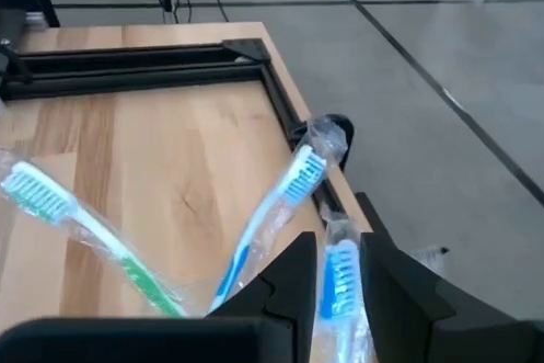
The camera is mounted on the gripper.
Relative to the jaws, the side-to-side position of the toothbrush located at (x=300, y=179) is 1.3 cm left.
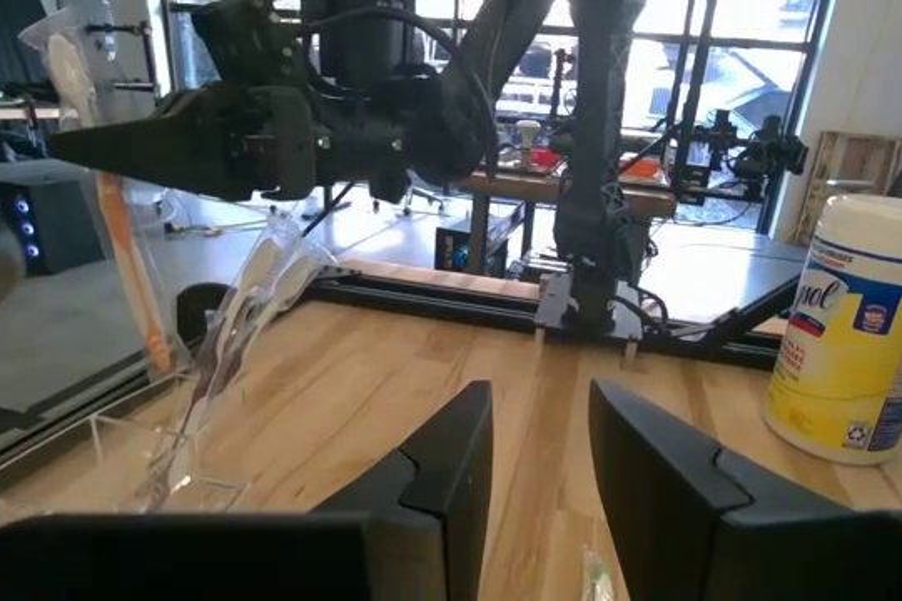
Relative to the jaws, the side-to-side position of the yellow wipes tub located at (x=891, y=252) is 27.6 cm right.
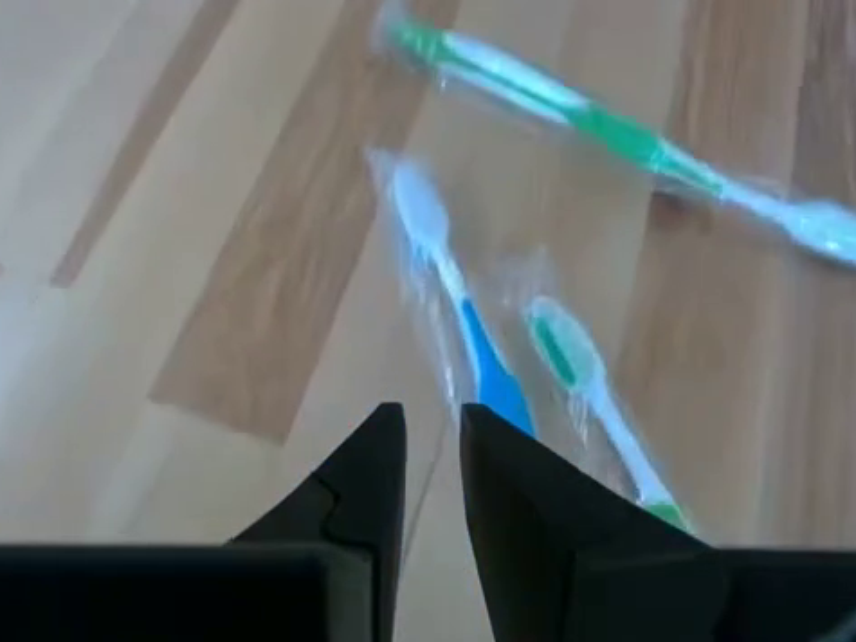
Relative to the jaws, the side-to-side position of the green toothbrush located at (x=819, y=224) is 13.3 cm right.
